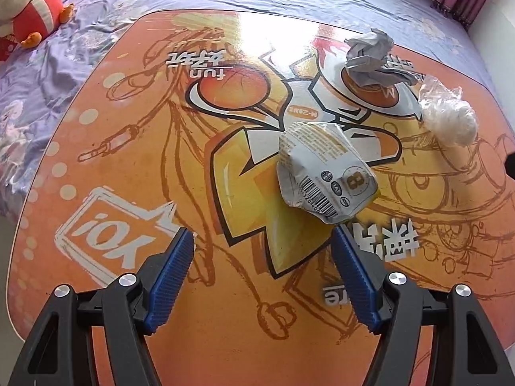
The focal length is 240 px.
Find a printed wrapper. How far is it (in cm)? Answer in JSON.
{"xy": [324, 177], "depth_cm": 12.4}
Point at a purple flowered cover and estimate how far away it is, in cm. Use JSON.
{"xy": [353, 4], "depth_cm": 83.7}
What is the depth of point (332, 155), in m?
0.13
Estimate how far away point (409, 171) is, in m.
0.17
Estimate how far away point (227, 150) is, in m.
0.16
